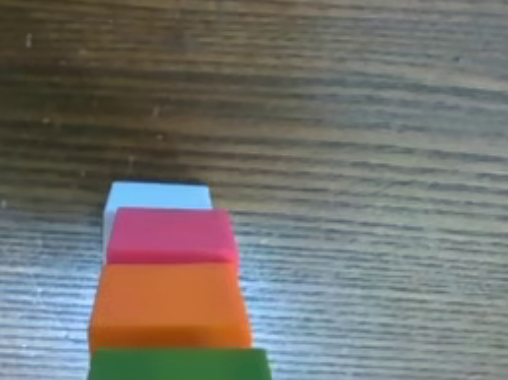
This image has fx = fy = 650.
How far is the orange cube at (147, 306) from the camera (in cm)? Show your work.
Actual span ≈ 2.5 cm
Edge pixels: (94, 308), (244, 304)
Span in the image = √((244 - 94)² + (308 - 304)²) = 150 px
Depth = focal length × actual span / span in the image = 650 × 2.5 / 150 = 10.8 cm
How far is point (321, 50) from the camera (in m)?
0.162
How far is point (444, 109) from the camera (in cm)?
16.7
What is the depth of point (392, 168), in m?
0.173
